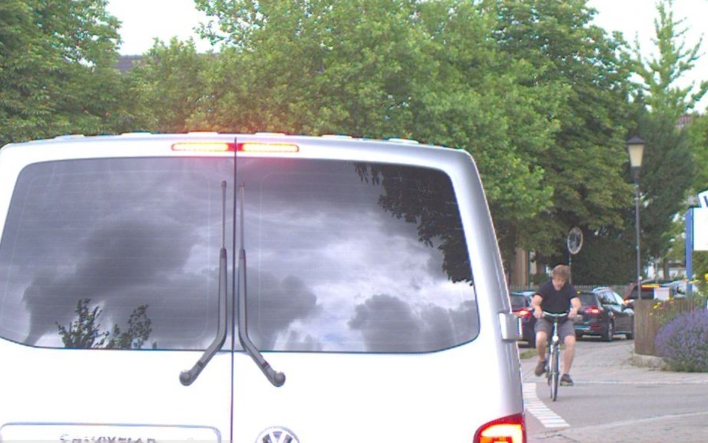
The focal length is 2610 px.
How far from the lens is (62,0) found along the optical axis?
186 ft

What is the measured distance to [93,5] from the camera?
5892 cm

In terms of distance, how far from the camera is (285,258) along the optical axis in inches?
303

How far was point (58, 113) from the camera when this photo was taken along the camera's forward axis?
178 feet

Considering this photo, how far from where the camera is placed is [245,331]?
761 centimetres

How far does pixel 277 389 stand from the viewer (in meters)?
7.58

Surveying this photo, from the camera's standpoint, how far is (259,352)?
7538 mm

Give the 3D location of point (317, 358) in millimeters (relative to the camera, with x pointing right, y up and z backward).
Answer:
(-106, -398, -7609)

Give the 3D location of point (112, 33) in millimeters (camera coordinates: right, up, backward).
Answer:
(-5461, 4209, -58988)

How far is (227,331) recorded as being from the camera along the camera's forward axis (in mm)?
7606

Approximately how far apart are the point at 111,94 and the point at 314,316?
48.3m

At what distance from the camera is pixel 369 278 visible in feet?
24.9

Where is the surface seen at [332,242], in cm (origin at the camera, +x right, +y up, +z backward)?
(-6, -6, -755)
